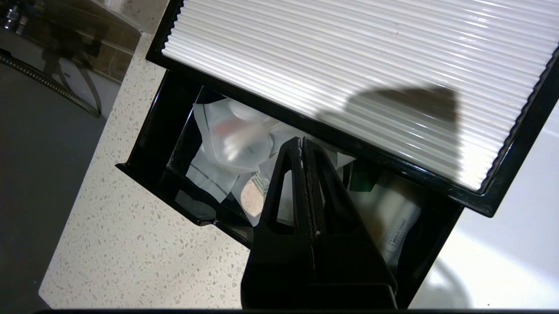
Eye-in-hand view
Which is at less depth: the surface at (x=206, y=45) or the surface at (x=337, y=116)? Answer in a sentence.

Depth-wise, of the surface at (x=206, y=45) and the surface at (x=337, y=116), the nearer is the surface at (x=337, y=116).

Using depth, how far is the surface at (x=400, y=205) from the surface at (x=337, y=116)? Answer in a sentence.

Measured point to point, the surface at (x=400, y=205) and the surface at (x=337, y=116) are 2.6 inches apart.

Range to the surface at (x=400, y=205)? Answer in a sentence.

In camera coordinates, the surface at (x=400, y=205) has a depth of 6.3 inches.

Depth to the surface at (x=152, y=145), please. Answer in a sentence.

Looking through the camera, the surface at (x=152, y=145) is about 8.5 inches away.

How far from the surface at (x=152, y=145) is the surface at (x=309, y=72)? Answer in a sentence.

Between the surface at (x=309, y=72) and the surface at (x=152, y=145), the distance is 5.4 inches.

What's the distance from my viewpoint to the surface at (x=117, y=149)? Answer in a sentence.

The camera is separated from the surface at (x=117, y=149) by 11.2 inches.

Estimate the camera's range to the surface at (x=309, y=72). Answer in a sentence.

The distance from the camera to the surface at (x=309, y=72) is 5.9 inches.

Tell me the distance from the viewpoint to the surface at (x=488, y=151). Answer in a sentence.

The photo places the surface at (x=488, y=151) at a depth of 4.7 inches.

